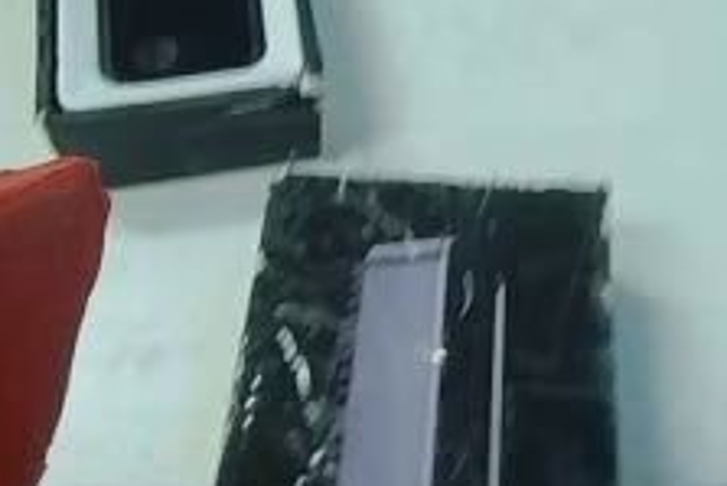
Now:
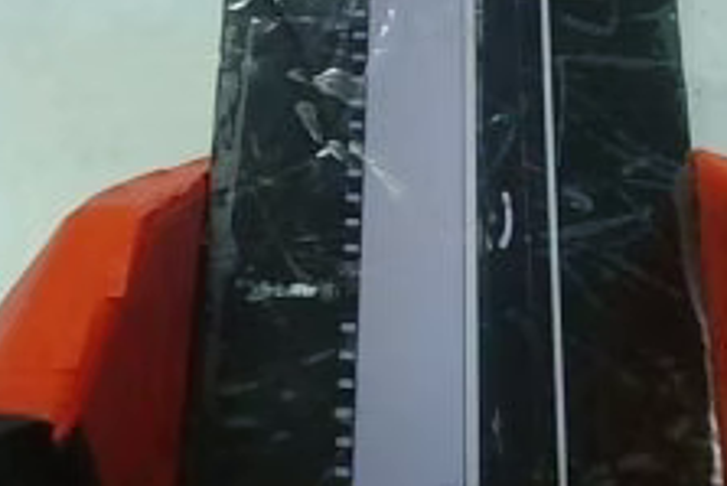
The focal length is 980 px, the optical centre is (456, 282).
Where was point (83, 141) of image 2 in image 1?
out of view
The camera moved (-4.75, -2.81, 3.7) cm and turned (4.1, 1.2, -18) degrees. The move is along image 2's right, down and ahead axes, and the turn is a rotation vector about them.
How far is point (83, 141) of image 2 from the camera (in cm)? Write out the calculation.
In image 1: out of view, so can't triangulate
Depth by eye ≈ 16.6 cm
